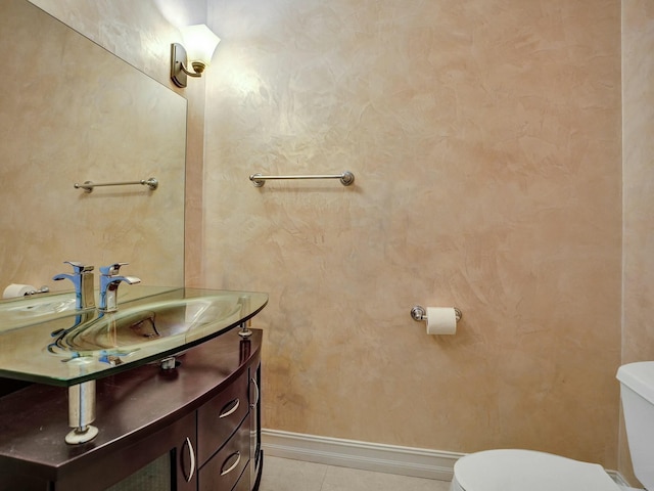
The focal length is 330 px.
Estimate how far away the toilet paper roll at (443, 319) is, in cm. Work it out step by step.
Opposite edges: (426, 320), (457, 320)
Actual span ≈ 12.9 cm
Apparent span = 457 − 426 = 31 px
Depth = focal length × actual span ÷ apparent span = 330 × 12.9 ÷ 31 = 137.3 cm
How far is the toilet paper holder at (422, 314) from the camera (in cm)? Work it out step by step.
Opposite edges: (410, 313), (462, 313)
Actual span ≈ 23.1 cm
Apparent span = 462 − 410 = 52 px
Depth = focal length × actual span ÷ apparent span = 330 × 23.1 ÷ 52 = 146.6 cm
